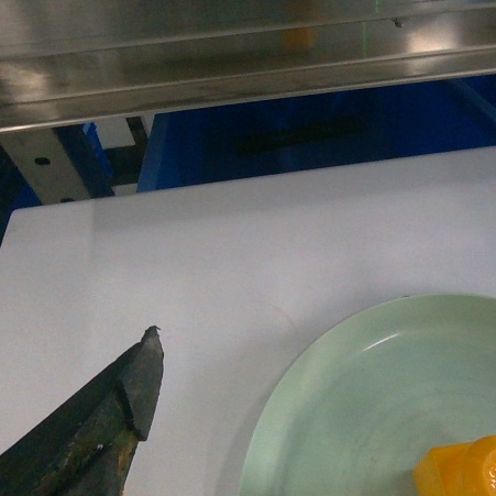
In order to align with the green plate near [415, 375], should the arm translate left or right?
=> right
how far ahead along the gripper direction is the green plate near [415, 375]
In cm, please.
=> approx. 7.1 centimetres
